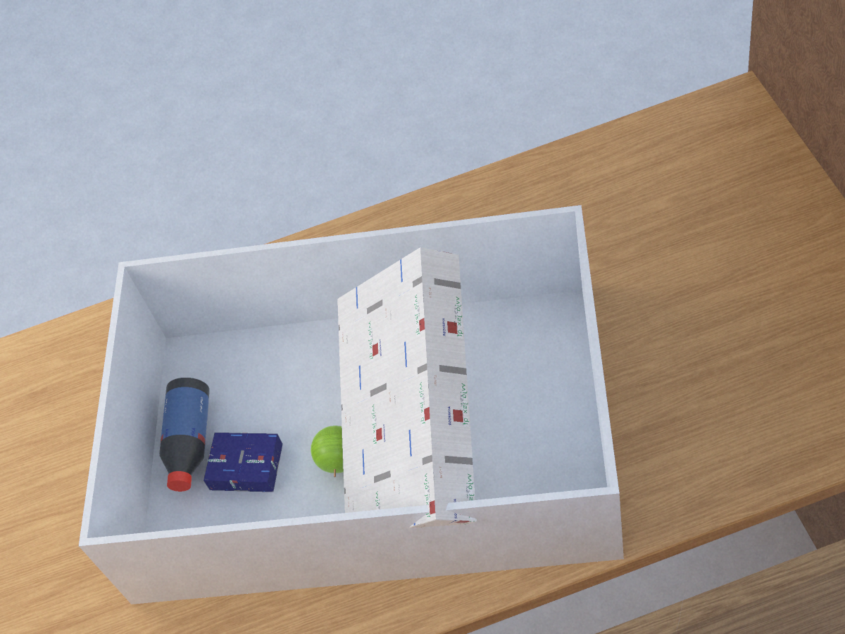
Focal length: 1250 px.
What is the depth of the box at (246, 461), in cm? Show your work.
True size ~ 9.1 cm
Opposite edges: (207, 461), (278, 462)
Size in the image = sqrt((278 - 207)**2 + (462 - 461)**2) = 71 px
Depth = focal length * true size / size in the image = 1250 * 9.1 / 71 = 160.2 cm
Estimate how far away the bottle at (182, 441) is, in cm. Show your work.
True size ~ 15.1 cm
Opposite edges: (178, 491), (189, 377)
Size in the image = sqrt((189 - 178)**2 + (491 - 377)**2) = 115 px
Depth = focal length * true size / size in the image = 1250 * 15.1 / 115 = 164.1 cm
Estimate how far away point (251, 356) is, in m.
1.72
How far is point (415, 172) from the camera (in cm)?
311.7
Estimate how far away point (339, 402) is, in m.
1.65
